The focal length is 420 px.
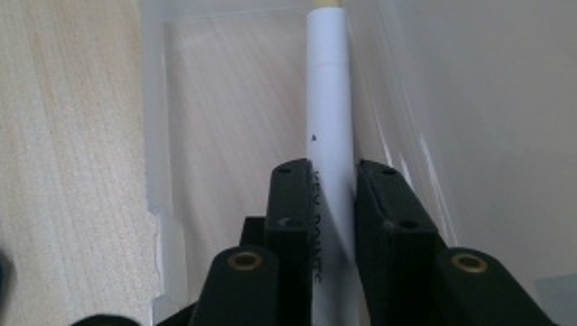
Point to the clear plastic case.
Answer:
(163,107)

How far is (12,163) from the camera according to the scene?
128mm

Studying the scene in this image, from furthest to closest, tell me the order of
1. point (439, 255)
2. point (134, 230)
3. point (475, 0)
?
point (475, 0) → point (134, 230) → point (439, 255)

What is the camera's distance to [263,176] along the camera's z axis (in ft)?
0.42

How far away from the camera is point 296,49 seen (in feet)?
0.48

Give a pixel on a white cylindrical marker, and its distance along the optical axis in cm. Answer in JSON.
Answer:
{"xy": [330, 126], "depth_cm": 9.2}

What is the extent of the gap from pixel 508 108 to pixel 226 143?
0.10m

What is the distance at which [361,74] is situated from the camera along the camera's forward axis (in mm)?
143

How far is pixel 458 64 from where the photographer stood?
146 millimetres

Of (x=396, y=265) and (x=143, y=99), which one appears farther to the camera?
(x=143, y=99)

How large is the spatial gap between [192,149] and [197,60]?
0.03m

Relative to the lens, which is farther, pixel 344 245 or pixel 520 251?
pixel 520 251

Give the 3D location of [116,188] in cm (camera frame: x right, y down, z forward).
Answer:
(-5.2, 0.8, 12.7)

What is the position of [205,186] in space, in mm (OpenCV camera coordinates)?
(-25, 7, 128)

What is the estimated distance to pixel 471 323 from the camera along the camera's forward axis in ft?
0.18

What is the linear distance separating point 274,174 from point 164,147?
5.6 cm

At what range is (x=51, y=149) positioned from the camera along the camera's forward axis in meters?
0.13

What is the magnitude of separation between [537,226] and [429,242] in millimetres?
80

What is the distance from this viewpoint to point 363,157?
0.435 feet
